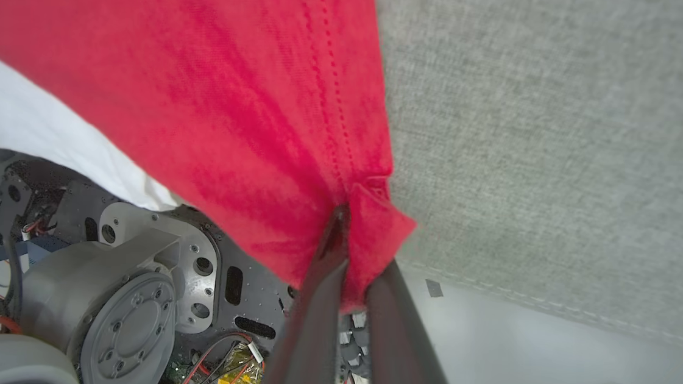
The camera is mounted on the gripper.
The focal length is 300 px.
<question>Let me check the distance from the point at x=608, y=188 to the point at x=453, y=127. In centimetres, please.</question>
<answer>4.9 cm</answer>
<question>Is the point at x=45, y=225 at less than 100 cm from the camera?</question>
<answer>yes</answer>
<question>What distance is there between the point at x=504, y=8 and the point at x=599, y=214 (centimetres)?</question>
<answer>6.8 cm</answer>
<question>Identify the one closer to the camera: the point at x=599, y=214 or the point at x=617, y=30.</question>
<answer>the point at x=617, y=30</answer>
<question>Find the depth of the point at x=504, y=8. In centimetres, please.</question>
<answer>6.8 cm</answer>
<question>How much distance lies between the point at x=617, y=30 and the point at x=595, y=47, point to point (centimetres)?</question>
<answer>0.5 cm</answer>
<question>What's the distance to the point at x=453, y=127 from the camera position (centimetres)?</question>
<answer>8.5 cm</answer>
